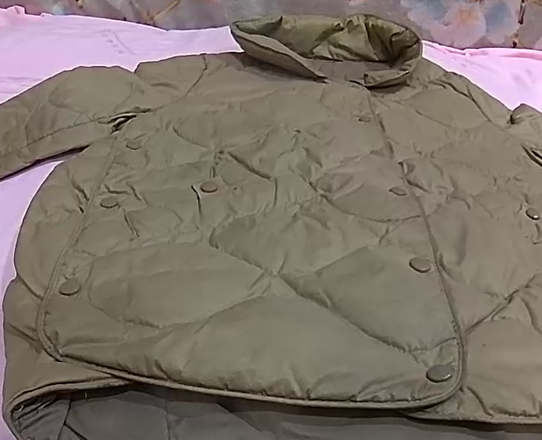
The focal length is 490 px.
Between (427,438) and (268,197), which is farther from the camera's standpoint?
(268,197)

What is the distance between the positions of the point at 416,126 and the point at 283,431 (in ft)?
1.316

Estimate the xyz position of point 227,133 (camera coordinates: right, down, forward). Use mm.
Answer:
(-38, -81, 444)

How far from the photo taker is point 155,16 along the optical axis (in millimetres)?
777

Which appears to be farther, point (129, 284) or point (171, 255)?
point (171, 255)

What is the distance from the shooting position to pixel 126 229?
317 mm

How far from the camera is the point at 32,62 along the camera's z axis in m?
0.584

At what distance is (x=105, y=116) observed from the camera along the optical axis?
46.2 centimetres

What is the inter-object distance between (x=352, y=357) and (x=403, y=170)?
22.6 centimetres

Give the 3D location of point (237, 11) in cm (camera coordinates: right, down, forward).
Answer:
(-4.2, -35.7, 77.0)

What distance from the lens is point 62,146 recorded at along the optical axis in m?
0.431

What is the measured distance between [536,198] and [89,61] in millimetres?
559

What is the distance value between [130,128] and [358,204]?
0.751 feet

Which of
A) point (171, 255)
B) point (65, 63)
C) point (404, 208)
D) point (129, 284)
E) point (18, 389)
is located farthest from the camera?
point (65, 63)

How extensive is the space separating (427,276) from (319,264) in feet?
0.220

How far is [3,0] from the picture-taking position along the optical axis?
0.732 meters

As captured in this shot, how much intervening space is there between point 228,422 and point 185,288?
3.33 inches

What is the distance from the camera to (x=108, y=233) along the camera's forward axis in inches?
12.24

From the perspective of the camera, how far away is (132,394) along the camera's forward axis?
205mm

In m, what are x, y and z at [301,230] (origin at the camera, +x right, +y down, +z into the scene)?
(0.020, 0.007, 0.316)

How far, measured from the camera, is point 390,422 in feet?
0.659

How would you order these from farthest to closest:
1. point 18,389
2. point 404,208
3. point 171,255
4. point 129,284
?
point 404,208 → point 171,255 → point 129,284 → point 18,389

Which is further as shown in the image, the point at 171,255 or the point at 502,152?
the point at 502,152
